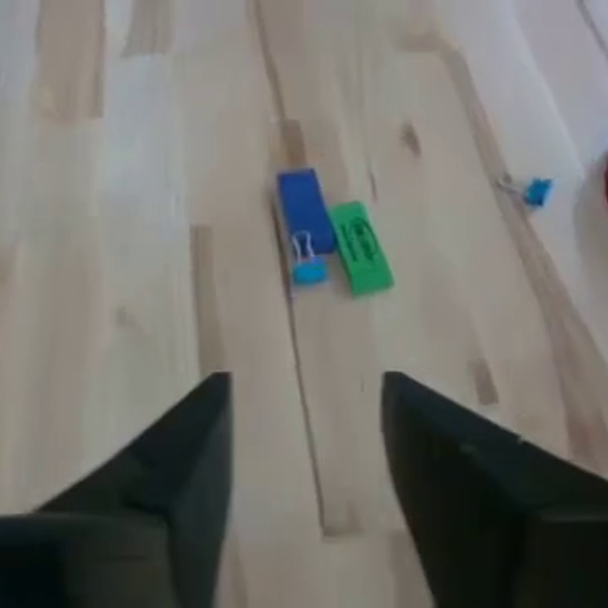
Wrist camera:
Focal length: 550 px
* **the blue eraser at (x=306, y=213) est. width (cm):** 2.3
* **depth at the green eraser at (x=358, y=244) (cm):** 27.2
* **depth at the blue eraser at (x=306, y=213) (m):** 0.279
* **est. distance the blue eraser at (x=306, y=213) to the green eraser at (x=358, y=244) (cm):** 3.1
